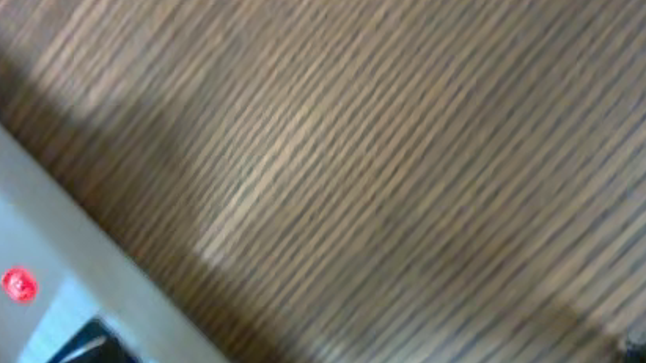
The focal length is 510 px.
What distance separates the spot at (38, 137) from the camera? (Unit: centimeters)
Approximately 13 centimeters.
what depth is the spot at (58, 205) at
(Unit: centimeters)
It's about 12 centimeters away.
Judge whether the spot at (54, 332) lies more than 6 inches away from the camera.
No.
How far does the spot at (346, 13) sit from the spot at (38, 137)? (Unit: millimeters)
Estimated: 81 millimeters.
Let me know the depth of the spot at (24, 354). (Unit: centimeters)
11 centimeters from the camera.
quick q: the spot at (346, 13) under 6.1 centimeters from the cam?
No.
